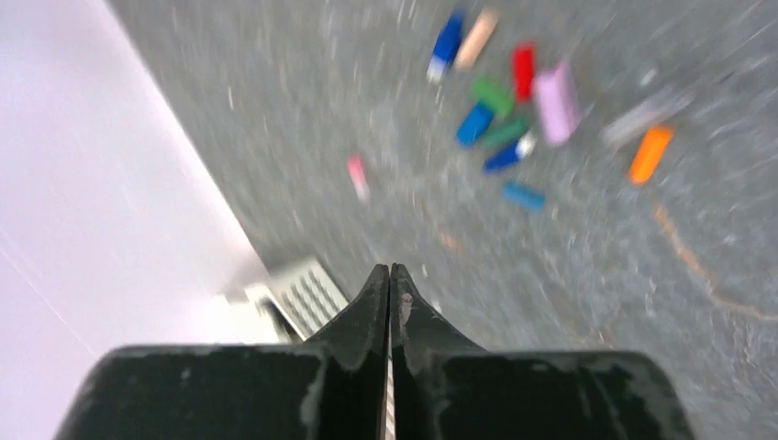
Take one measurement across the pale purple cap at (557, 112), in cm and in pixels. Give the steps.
Physical span ≈ 4.3 cm
Edges: (549, 71), (564, 143)
Span in pixels = √((564 − 549)² + (143 − 71)²) = 74 px
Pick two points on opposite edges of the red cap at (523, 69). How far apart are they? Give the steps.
Physical span ≈ 3.5 cm
Edges: (523, 43), (523, 103)
Span in pixels = 103 − 43 = 60 px
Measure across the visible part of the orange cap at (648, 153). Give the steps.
Physical span ≈ 3.5 cm
Edges: (634, 183), (663, 126)
Span in pixels = √((663 − 634)² + (183 − 126)²) = 64 px
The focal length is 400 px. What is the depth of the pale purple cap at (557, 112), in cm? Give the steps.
Distance from the camera = focal length × physical span ÷ span in pixels = 400 × 4.3 ÷ 74 = 23.2 cm
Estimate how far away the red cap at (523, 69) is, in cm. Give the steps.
Distance from the camera = focal length × physical span ÷ span in pixels = 400 × 3.5 ÷ 60 = 23.3 cm
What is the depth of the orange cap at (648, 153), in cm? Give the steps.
Distance from the camera = focal length × physical span ÷ span in pixels = 400 × 3.5 ÷ 64 = 21.9 cm
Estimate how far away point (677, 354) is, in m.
0.291
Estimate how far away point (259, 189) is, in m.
0.508
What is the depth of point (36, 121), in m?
0.456
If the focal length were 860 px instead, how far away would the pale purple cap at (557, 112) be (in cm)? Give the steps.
Distance from the camera = focal length × physical span ÷ span in pixels = 860 × 4.3 ÷ 74 = 50.0 cm
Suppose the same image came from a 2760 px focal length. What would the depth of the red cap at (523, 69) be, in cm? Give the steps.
Distance from the camera = focal length × physical span ÷ span in pixels = 2760 × 3.5 ÷ 60 = 161.0 cm
